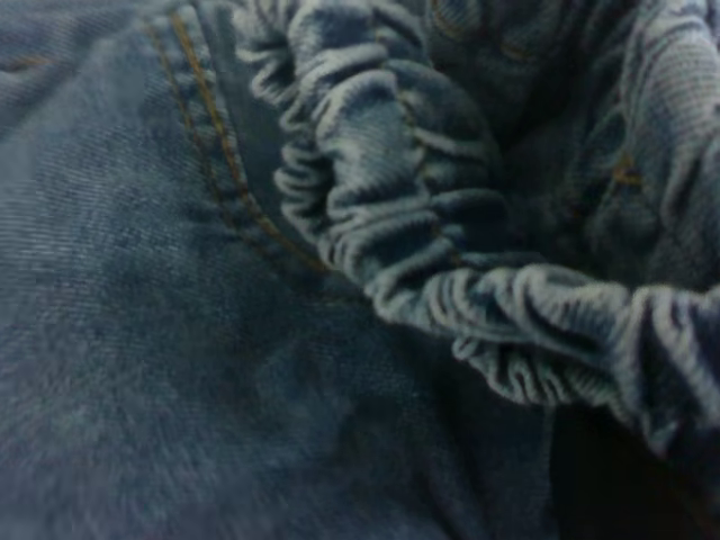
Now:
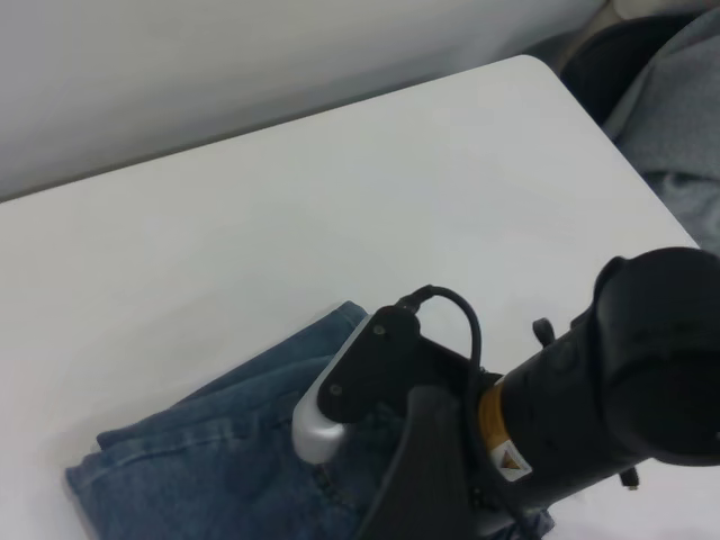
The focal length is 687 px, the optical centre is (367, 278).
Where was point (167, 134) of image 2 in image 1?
out of view
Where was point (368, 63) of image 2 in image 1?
out of view
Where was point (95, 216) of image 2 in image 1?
out of view
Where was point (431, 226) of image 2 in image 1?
out of view
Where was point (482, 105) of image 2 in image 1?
out of view
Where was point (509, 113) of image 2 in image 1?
out of view
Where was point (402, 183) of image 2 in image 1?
out of view
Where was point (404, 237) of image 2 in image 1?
out of view
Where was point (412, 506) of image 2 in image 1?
on the gripper
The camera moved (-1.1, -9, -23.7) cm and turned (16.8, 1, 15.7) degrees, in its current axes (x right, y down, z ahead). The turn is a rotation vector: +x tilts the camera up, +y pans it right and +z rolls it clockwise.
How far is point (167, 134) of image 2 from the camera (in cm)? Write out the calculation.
Match in image 1: out of view, so can't triangulate
Depth: about 59.0 cm
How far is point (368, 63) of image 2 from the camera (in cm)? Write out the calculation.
Match in image 1: out of view, so can't triangulate
Depth: about 67.1 cm
